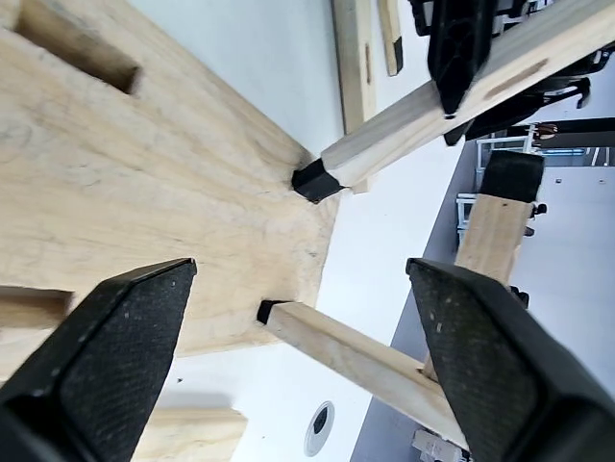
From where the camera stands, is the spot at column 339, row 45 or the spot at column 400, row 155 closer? The spot at column 400, row 155
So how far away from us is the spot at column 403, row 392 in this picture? 167 mm
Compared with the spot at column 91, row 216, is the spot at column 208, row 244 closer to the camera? No
